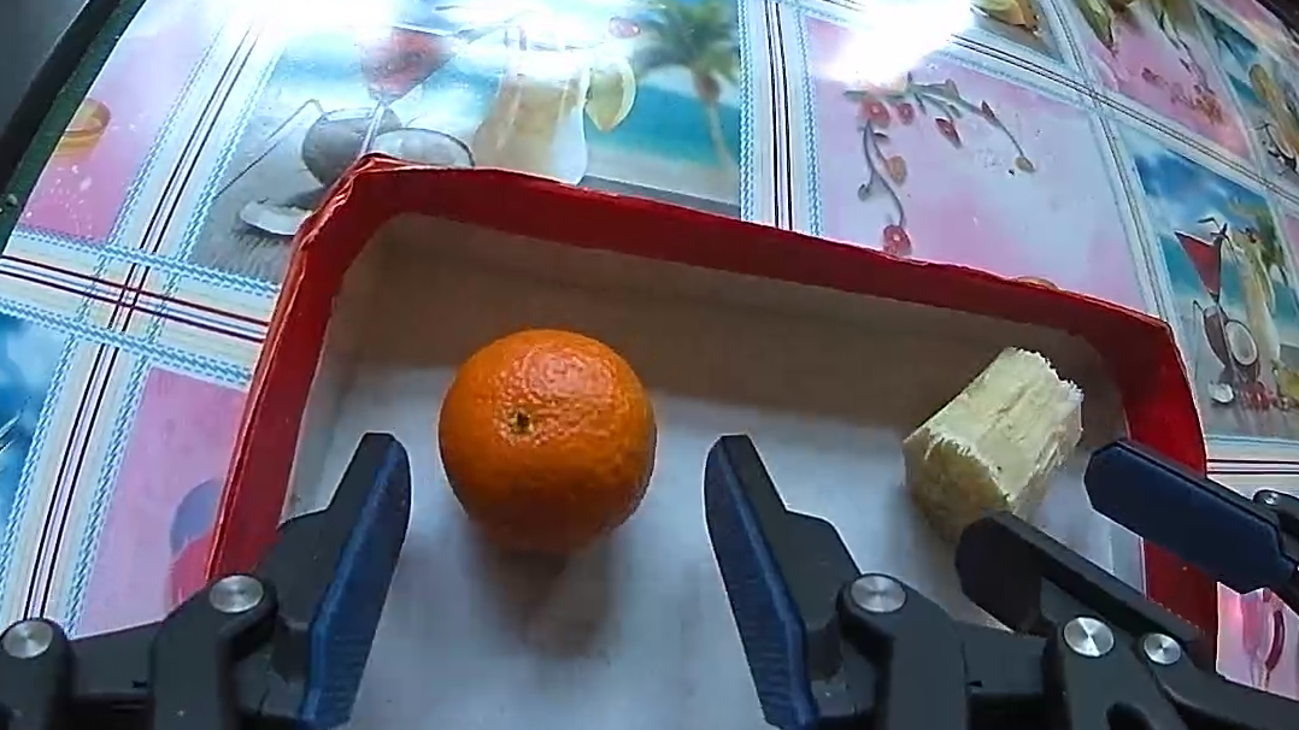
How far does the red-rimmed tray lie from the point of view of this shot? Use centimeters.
Looking through the camera, the red-rimmed tray is about 13.6 cm away.
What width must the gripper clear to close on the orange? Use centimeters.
Edge to edge, the orange spans 3.4 cm.
